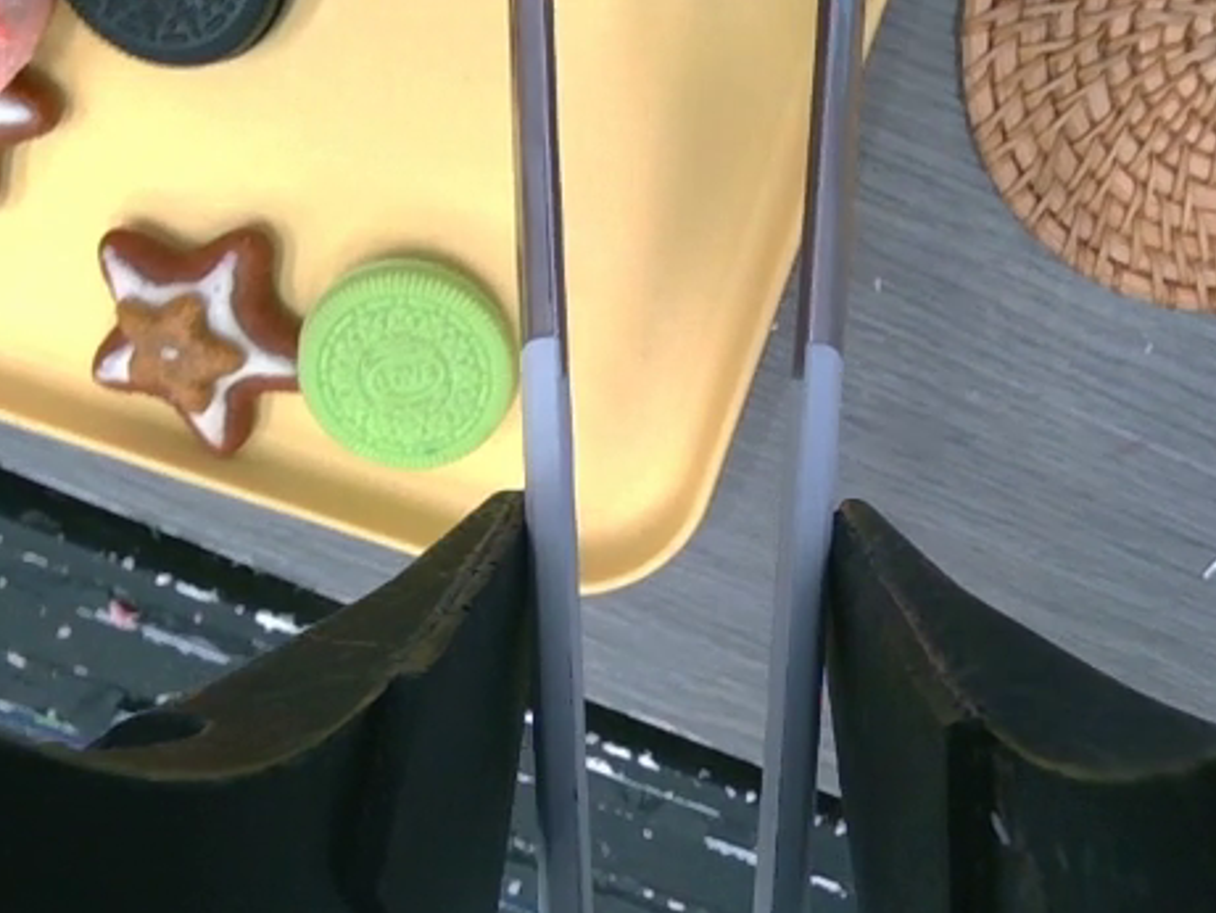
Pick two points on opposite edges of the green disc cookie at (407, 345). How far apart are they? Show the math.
Physical size ≈ 4.5 cm
Edge pixels: (407, 259), (407, 468)
Size in pixels = 468 - 259 = 209 px
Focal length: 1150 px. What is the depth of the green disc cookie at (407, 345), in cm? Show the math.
Depth = focal length * physical size / size in pixels = 1150 * 4.5 / 209 = 24.8 cm
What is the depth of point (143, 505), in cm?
27.3
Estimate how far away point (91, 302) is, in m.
0.25
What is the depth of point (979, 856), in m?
0.07
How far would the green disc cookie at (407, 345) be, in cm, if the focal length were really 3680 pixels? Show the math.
Depth = focal length * physical size / size in pixels = 3680 * 4.5 / 209 = 79.2 cm
